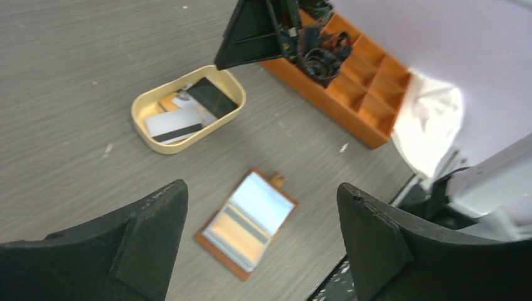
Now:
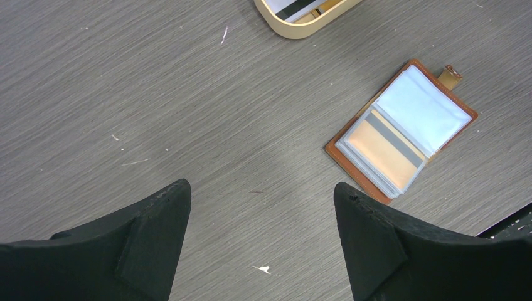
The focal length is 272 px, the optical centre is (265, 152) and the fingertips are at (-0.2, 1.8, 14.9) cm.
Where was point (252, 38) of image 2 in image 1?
[132, 153]
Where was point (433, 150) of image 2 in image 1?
[274, 230]
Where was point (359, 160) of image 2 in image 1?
[221, 244]
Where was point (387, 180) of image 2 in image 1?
[243, 257]
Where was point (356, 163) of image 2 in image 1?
[219, 246]
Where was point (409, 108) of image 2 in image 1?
[254, 201]
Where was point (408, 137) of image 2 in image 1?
[255, 222]
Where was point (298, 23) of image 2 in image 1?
[170, 144]
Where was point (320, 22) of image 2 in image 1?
[187, 143]
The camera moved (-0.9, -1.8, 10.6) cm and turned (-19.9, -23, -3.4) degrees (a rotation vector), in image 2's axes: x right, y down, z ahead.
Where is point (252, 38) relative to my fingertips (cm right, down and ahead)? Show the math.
In image 1: (132, 153)
Lens distortion: small
Corrected for the turn = (132, 153) rotated by (19.9, 23, 3.4) degrees = (250, 54)
Parallax in y = 54 − 38 = 16 px
Pixels from centre = 54 − 152 = -98 px
Depth = (focal length × move down − pixels from centre × move ahead) / parallax = (272 × (-1.8) − (-98) × 10.6) / 16 = (-489.6 − (-1038.8)) / 16 = 549.2 / 16 = 34.3 cm
Right of the camera = (x − centre x) × depth / focal length = (252 − 265) × 34.3 / 272 = -1.6 cm
Down from the camera = (y − centre y) × depth / focal length = (38 − 152) × 34.3 / 272 = -14.4 cm
From the fingertips = (right, down, depth) − fingertips = (-1.6, -14.4, 34.3) − (-0.2, 1.8, 14.9) = (-1.4, -16.2, 19.4) cm
Between the fingers? no
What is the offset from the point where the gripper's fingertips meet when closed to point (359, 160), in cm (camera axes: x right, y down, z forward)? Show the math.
In image 1: (221, 244)
Lens distortion: small
Corrected for the turn = (221, 244) rotated by (19.9, 23, 3.4) degrees = (330, 146)
Parallax in x = 330 − 359 = -29 px
Pixels from centre = 330 − 265 = 65 px
Depth = (focal length × move right − pixels from centre × move ahead) / parallax = (272 × (-0.9) − 65 × 10.6) / (-29) = (-244.8 − 689) / (-29) = -933.8 / (-29) = 32.2 cm
Right of the camera = (x − centre x) × depth / focal length = (359 − 265) × 32.2 / 272 = 11.1 cm
Down from the camera = (y − centre y) × depth / focal length = (160 − 152) × 32.2 / 272 = 0.9 cm
From the fingertips = (right, down, depth) − fingertips = (11.1, 0.9, 32.2) − (-0.2, 1.8, 14.9) = (11.3, -0.9, 17.3) cm
Between the fingers? no
